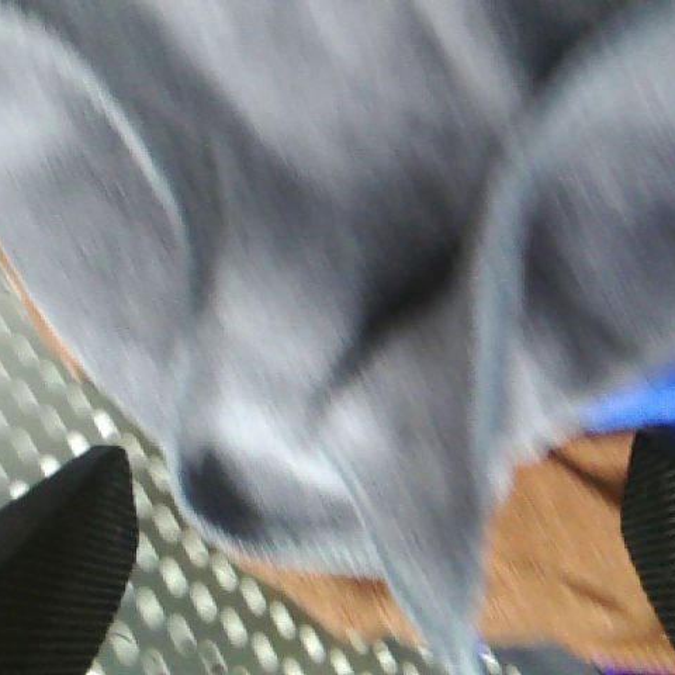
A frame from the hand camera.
[request] How far laterally do the gripper fingers have to travel to be aligned with the towel at (349, 252), in cm?
[reply] left 0.5
[request] Along the tool's pointing axis, how far past the tip is the towel at (349, 252), in cm?
[reply] 3.8
[request] I'd like to know the vertical offset, gripper frame, from my fingers' line to the towel at (349, 252). Give it in cm.
[reply] up 3.2
